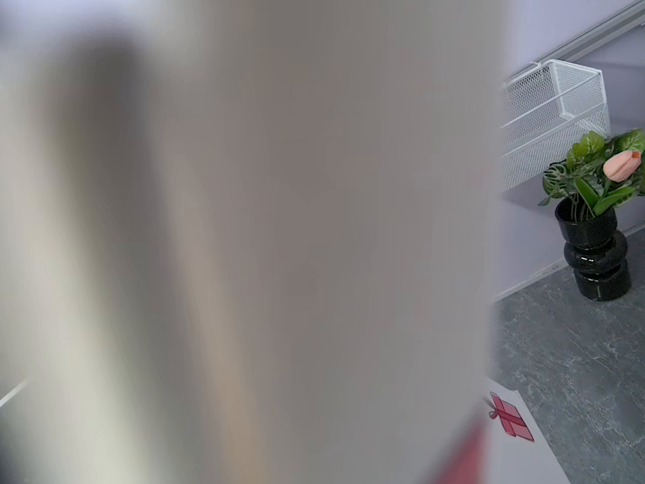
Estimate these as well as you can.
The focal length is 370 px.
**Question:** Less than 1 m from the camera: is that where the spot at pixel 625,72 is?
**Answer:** Yep

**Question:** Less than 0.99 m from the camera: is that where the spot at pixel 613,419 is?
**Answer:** Yep

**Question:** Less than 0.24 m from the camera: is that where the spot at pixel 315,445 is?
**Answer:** Yep

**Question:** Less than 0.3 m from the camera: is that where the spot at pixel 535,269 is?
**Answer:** Nope

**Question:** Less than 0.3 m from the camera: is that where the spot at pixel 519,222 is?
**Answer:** Nope

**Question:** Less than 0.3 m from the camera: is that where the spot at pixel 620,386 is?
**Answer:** Nope

